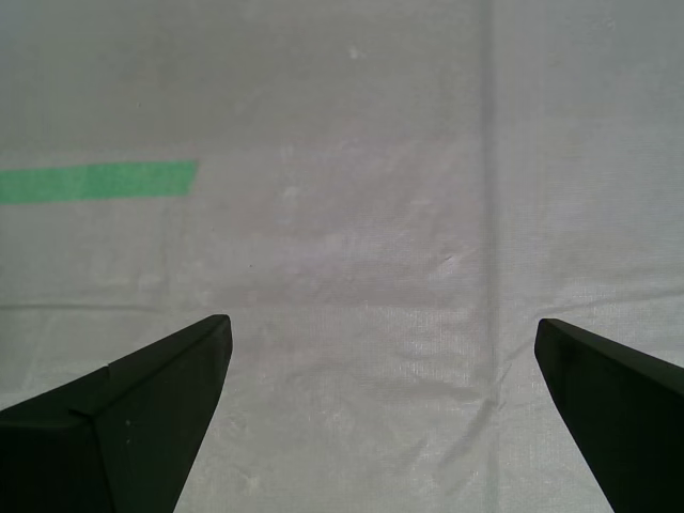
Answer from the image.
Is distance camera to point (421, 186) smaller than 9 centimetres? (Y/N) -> N.
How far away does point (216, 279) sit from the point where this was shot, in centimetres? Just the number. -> 23.6
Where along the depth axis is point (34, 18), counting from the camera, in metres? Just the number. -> 0.219
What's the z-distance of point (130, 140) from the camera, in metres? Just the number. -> 0.227
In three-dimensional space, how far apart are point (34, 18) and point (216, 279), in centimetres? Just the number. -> 16.9
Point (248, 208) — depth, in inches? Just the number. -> 9.1
